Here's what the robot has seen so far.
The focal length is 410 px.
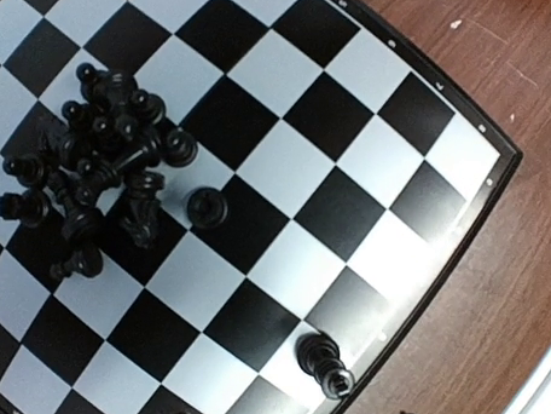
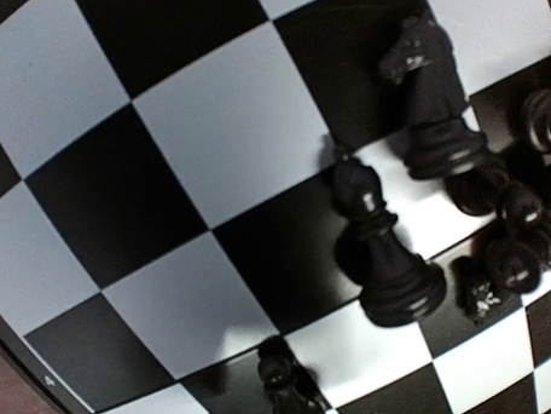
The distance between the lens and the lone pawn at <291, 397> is 3.7 inches.
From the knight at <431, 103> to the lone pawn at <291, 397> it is 3.0 inches.
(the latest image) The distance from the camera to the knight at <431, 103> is 2.7 inches.
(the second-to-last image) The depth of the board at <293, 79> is 7.1 inches.
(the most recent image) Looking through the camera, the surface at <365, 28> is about 2.9 inches away.
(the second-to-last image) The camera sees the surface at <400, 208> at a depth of 7.2 inches.
